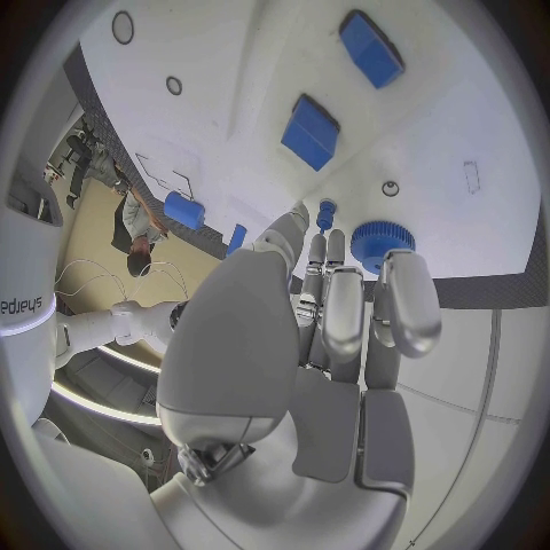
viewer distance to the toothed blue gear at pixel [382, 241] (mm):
101
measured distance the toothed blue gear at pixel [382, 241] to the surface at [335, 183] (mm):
50
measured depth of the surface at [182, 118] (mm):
76
